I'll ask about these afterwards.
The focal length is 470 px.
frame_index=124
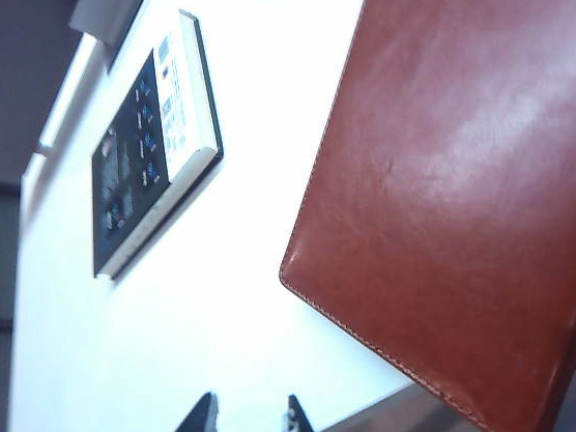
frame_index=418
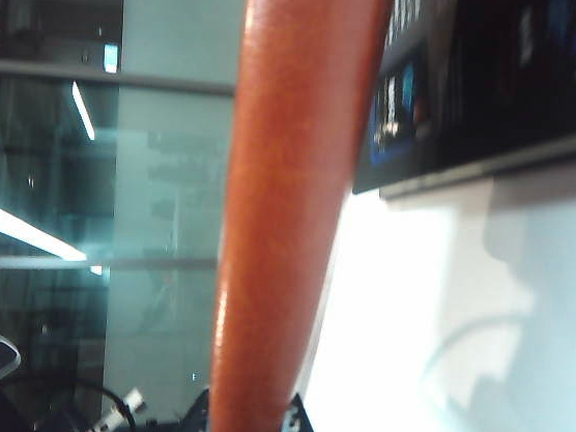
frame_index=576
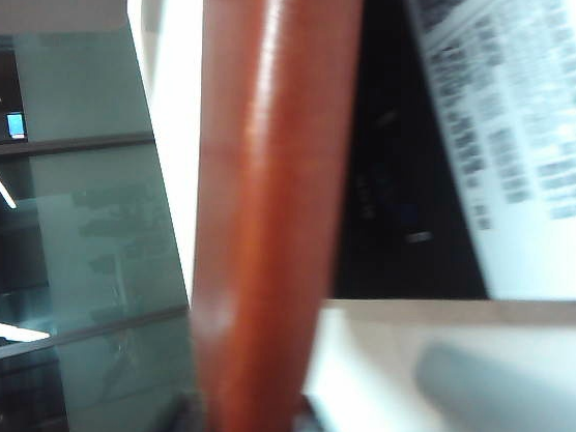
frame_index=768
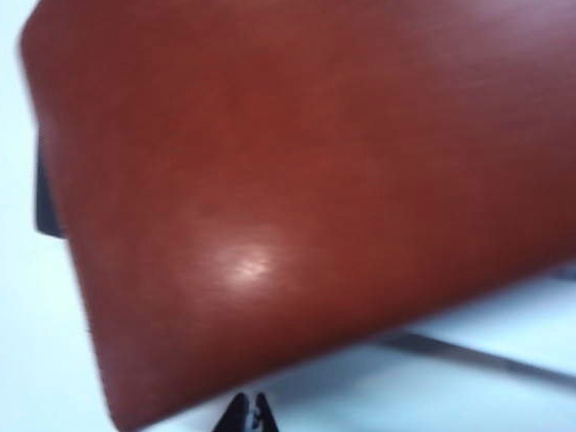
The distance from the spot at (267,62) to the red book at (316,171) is 26 millimeters.
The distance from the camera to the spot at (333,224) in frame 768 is 87 millimeters.
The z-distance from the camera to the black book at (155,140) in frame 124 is 442 millimeters.
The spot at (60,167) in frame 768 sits 157 millimeters from the camera.
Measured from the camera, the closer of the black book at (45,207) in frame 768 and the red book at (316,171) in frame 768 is the red book.
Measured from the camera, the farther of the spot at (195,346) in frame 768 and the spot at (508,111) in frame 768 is the spot at (195,346) in frame 768.
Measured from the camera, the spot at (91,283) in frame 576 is 2732 millimeters away.
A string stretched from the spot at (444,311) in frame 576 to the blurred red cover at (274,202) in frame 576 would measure 100 millimeters.
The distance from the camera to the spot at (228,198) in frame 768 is 105 millimeters.
